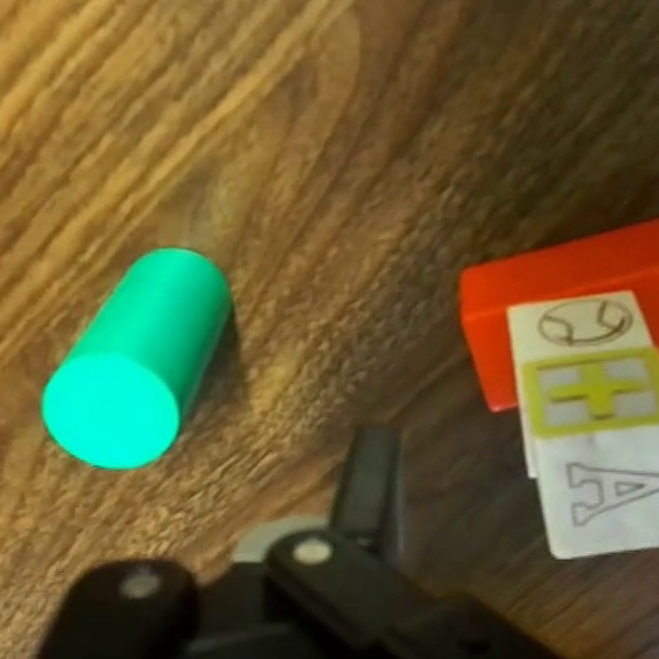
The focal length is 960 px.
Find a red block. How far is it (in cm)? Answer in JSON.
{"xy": [643, 259], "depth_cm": 23.1}
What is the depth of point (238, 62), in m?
0.227
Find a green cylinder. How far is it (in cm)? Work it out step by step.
Location: (120, 390)
Opposite edges: (91, 322), (194, 395)
Apparent span = √((194 − 91)² + (395 − 322)²) = 126 px
Actual span ≈ 2.8 cm
Distance = focal length × actual span / apparent span = 960 × 2.8 / 126 = 21.3 cm
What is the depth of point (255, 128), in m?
0.235
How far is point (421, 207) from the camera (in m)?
0.247
